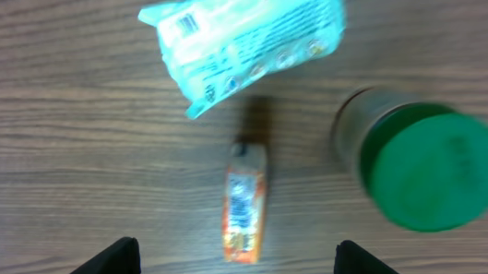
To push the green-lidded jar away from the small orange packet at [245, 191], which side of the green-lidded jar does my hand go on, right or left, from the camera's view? Left
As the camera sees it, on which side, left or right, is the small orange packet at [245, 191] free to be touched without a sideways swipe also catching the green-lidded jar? Left
